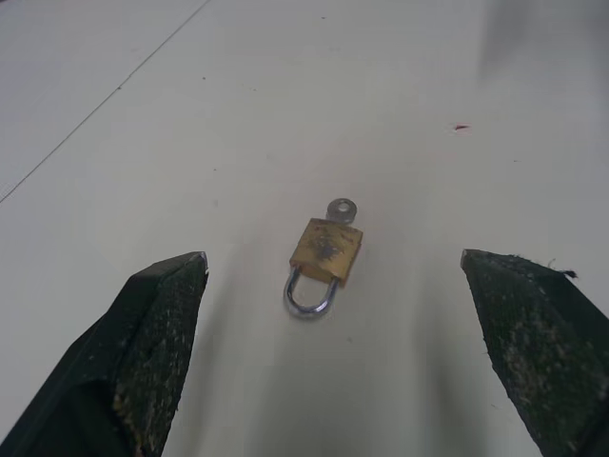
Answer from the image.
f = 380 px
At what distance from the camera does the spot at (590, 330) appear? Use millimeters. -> 62 mm
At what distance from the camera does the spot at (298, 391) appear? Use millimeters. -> 131 mm
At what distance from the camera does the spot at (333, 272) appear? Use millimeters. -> 147 mm
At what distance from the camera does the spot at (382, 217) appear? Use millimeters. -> 168 mm
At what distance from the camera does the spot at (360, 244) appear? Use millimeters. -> 157 mm
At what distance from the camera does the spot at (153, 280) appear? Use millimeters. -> 75 mm
